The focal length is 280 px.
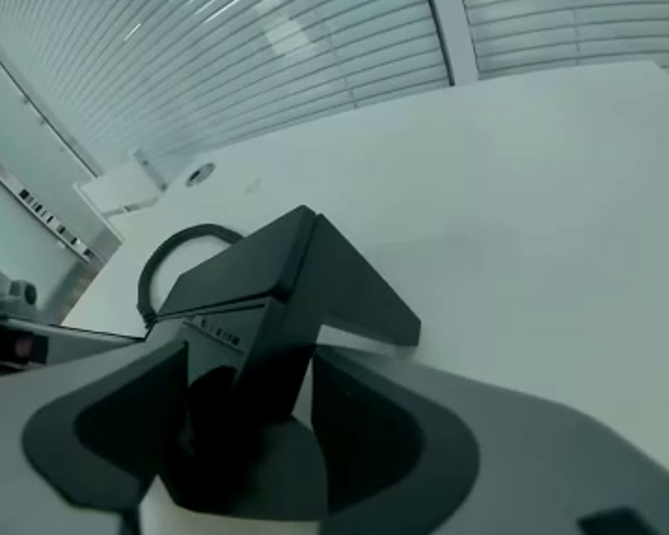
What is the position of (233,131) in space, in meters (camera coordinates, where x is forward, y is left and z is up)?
(0.507, 0.199, 0.280)

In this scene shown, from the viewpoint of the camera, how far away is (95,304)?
0.33m

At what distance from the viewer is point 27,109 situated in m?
0.47

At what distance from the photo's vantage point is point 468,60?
29.9 centimetres

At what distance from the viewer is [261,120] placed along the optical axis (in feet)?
1.56

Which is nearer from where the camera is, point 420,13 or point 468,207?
point 468,207

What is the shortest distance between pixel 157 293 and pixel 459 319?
30.5 centimetres

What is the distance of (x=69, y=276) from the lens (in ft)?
6.82

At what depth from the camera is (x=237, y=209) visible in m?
0.34

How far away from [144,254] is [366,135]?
364 mm

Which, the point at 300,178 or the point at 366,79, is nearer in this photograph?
the point at 300,178

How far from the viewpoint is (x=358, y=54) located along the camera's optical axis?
1.153 ft

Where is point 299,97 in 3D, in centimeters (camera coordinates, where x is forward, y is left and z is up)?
(42.6, 5.0, 28.9)

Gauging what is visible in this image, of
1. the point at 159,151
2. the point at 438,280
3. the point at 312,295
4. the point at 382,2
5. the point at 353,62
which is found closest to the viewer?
the point at 312,295

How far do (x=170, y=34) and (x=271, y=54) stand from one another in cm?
20.2

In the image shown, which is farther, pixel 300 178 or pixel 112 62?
pixel 112 62

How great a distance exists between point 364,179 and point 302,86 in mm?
252

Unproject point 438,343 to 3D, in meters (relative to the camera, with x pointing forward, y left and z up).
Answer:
(0.180, -0.065, -0.048)

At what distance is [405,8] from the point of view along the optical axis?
11.23 inches

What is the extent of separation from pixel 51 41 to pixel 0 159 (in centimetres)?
142.5

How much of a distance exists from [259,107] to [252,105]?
15 millimetres

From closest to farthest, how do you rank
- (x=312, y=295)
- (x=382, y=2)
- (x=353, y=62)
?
(x=312, y=295)
(x=382, y=2)
(x=353, y=62)

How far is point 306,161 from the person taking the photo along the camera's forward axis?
346 mm
